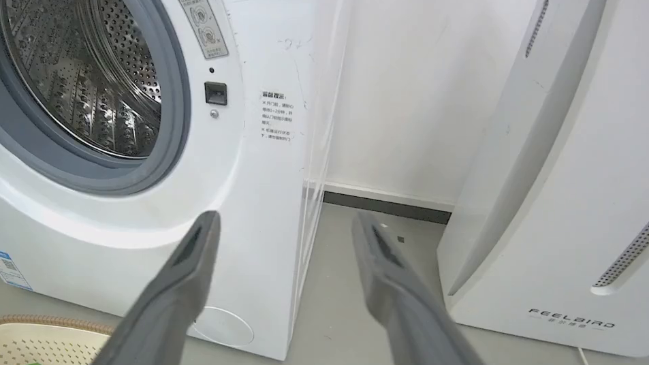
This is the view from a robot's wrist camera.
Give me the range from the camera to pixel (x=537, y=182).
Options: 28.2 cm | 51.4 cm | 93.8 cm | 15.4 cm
51.4 cm
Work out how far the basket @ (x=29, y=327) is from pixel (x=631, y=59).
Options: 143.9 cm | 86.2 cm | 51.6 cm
86.2 cm
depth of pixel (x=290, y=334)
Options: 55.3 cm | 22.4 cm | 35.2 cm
55.3 cm
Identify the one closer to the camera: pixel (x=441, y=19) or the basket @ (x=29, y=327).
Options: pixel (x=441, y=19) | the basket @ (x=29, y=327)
the basket @ (x=29, y=327)
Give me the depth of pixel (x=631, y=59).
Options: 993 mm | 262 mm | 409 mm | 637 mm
409 mm
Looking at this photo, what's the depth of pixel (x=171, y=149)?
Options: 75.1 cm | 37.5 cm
37.5 cm
